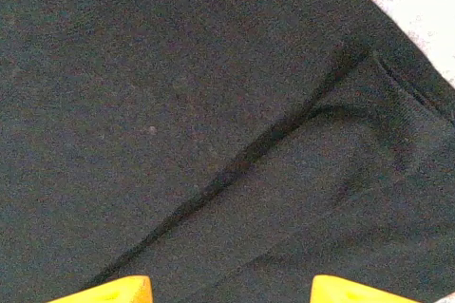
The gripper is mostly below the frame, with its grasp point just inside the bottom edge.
To face the black cloth seen at 108,66 head-on, the hand should translate 57 mm to the left and 33 mm up.
Projected onto the approach axis, the distance from the fingertips to the black cloth seen at 108,66 comes to 105 mm.
